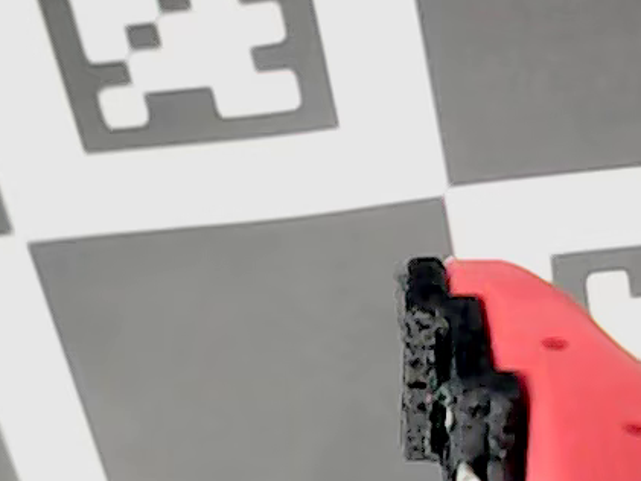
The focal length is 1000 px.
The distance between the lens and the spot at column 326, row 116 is 128 mm.
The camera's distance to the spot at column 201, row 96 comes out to 129 mm.
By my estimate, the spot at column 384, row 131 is 128 mm from the camera.
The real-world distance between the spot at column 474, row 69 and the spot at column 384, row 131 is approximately 14 mm.
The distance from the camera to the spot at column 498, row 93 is 124 mm.
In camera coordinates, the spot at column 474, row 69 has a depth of 123 mm.
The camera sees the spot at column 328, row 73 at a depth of 126 mm.
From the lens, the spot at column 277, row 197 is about 133 mm away.
